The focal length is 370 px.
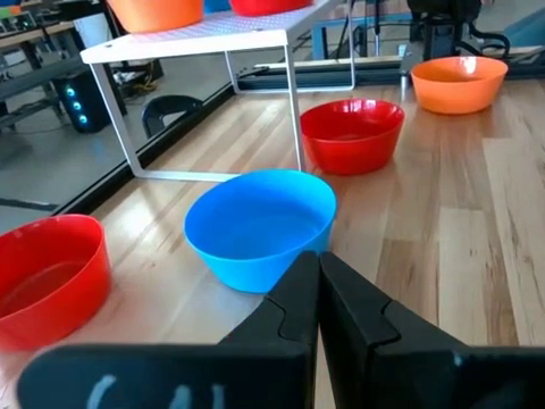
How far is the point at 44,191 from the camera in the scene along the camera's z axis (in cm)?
234.6

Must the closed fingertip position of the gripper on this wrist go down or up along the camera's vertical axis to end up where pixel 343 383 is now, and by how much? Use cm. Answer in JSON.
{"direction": "down", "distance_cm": 1.7}

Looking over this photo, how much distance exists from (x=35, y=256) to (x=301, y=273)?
1.051 ft

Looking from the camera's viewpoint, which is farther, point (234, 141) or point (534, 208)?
point (234, 141)

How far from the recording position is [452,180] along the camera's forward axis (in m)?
0.349

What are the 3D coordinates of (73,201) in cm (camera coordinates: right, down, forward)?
(-21.8, -0.3, 41.0)

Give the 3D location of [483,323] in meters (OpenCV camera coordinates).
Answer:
(0.129, 0.073, 0.218)

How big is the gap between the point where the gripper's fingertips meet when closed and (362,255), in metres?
0.187

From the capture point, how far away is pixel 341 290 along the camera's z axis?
7.9cm

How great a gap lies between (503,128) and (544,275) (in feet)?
0.792

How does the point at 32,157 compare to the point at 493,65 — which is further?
the point at 32,157

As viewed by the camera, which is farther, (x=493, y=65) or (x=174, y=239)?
(x=493, y=65)

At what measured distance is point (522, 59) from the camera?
53.8cm

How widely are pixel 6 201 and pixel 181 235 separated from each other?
2.530 m

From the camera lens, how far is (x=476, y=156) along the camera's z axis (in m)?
0.378

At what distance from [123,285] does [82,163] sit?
2646mm

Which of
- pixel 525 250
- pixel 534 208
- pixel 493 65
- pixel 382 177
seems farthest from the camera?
pixel 493 65

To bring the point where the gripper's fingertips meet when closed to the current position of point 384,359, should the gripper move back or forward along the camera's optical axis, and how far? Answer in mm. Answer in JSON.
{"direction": "back", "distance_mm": 54}

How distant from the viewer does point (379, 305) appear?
7.1cm

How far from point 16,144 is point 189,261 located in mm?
3576

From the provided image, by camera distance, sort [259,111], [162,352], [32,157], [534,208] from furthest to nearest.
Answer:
[32,157]
[259,111]
[534,208]
[162,352]

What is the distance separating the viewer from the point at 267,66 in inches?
29.11

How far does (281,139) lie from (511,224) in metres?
0.295

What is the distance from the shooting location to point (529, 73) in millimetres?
527

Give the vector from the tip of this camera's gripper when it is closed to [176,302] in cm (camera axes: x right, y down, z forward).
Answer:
(-8.7, 5.3, 17.0)

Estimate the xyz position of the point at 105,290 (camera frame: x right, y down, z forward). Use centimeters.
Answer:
(-13.1, 6.7, 29.2)

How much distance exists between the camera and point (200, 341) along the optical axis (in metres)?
0.246
